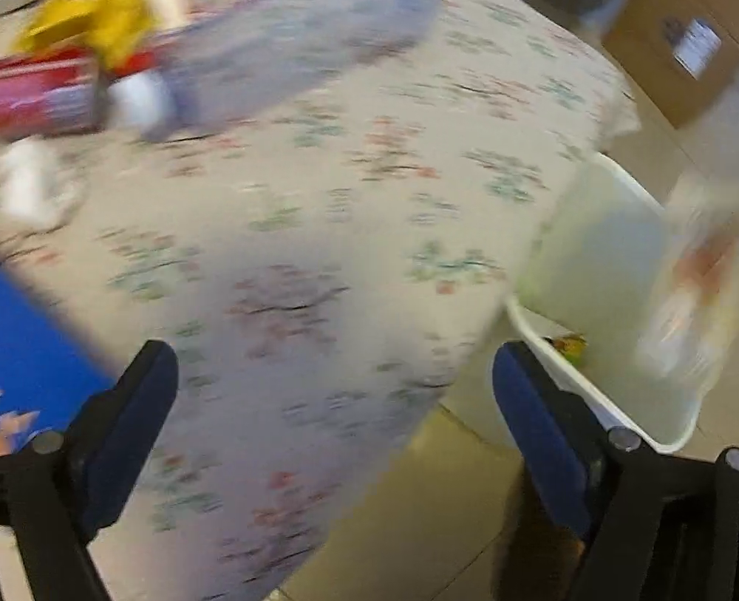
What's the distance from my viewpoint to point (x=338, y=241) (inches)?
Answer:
around 9.0 inches
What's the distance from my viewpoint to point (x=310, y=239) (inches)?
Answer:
around 8.9 inches
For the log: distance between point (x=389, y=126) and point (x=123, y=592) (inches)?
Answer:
around 11.5 inches
